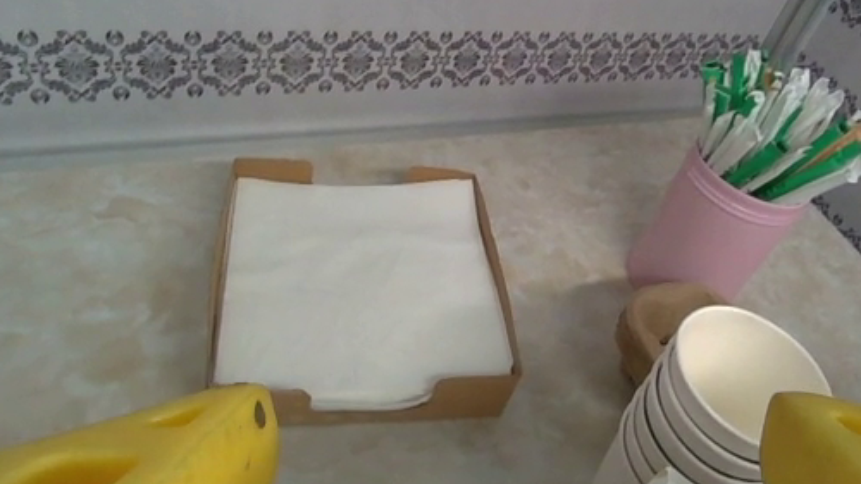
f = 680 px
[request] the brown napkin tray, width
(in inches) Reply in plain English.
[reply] Best guess: 8.6 inches.
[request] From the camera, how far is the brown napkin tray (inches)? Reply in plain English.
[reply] 20.0 inches, roughly.
